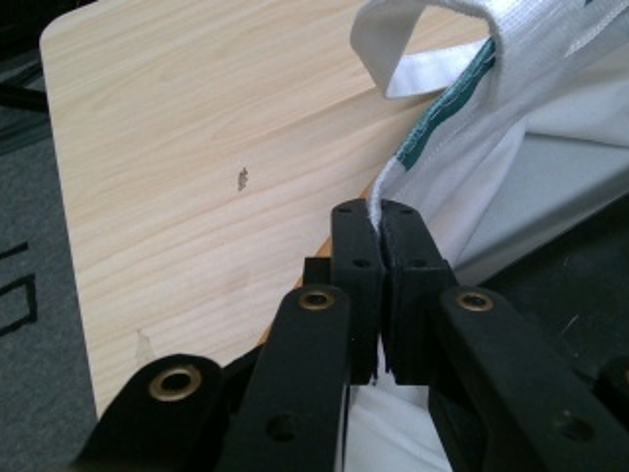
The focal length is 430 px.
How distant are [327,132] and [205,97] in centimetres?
9.2

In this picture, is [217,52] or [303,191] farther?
[217,52]

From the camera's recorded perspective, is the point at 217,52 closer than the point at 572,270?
No

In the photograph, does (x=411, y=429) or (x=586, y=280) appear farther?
(x=411, y=429)

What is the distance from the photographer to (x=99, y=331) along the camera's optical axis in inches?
9.48

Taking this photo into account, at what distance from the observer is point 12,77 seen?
46.30 inches

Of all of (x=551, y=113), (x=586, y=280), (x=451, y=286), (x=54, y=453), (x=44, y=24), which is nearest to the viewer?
(x=451, y=286)

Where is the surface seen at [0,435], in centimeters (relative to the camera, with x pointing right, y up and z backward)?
(-59.5, -38.1, -85.1)

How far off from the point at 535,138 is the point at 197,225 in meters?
0.201

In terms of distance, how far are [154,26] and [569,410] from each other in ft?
1.205

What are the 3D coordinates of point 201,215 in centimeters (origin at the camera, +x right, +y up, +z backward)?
(-6.7, 1.2, -25.8)

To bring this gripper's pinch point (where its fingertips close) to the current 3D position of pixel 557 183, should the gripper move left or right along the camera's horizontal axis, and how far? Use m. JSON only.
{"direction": "right", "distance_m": 0.114}

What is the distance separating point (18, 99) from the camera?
3.402 ft

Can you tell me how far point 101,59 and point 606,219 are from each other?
0.342 m

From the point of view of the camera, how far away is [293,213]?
0.248 meters

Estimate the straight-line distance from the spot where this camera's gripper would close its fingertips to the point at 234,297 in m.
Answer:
0.138

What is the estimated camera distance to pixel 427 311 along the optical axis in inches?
3.20

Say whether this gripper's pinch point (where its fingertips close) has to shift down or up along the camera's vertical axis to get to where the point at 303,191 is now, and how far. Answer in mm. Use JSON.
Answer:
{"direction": "up", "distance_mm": 34}

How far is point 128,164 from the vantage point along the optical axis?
28.3 centimetres

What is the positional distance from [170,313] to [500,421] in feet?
0.694

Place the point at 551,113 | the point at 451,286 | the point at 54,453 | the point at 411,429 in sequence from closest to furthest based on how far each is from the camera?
the point at 451,286
the point at 411,429
the point at 551,113
the point at 54,453

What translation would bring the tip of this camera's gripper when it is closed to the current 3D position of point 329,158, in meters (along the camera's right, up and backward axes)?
(-0.008, 0.054, -0.146)

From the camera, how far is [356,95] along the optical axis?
0.273 m

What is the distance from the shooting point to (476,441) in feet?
0.219

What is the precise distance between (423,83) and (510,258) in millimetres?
109

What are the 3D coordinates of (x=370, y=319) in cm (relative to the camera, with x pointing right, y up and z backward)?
(1.1, -1.7, -8.4)

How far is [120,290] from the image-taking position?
248 millimetres
